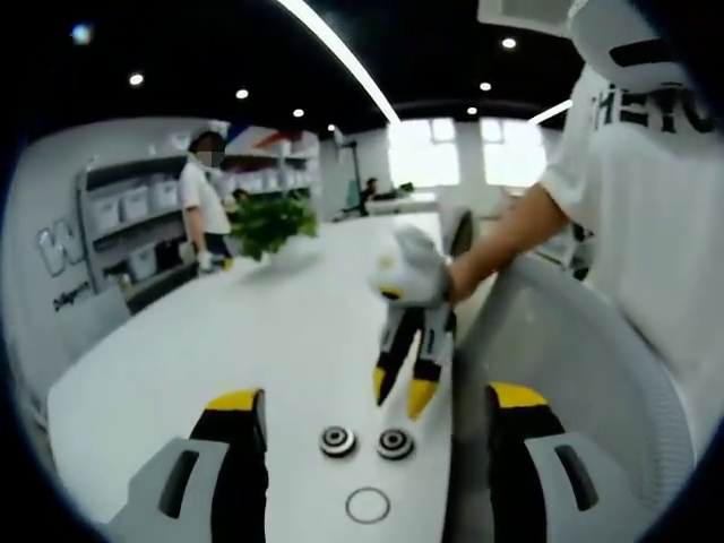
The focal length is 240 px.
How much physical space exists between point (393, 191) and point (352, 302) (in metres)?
3.598

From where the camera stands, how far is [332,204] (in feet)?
16.675

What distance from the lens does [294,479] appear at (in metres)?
0.192

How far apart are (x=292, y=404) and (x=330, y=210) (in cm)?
519.9

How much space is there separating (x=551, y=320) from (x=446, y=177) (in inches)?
197.47

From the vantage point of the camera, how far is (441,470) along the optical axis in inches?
7.48

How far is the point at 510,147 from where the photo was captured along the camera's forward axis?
12.730ft

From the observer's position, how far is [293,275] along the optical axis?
83.4cm

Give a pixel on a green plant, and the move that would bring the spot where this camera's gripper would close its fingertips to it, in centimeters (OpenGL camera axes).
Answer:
(268, 222), offset (-36.6, 26.1, -67.0)

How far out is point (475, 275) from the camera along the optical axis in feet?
1.010

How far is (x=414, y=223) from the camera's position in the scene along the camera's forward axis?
150.1cm

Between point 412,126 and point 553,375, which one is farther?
point 412,126

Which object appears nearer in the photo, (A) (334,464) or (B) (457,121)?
(A) (334,464)

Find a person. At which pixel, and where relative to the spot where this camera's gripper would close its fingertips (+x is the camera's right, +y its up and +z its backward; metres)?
(209, 199), offset (-1.013, 0.558, -1.090)

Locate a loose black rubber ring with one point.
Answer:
(369, 505)

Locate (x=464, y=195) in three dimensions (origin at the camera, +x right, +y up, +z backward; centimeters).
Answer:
(193.7, 174.6, -452.3)

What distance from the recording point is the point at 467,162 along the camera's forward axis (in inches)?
168.57

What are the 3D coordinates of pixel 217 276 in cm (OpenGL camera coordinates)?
(-73.1, 1.3, -98.6)

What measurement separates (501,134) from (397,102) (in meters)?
2.274
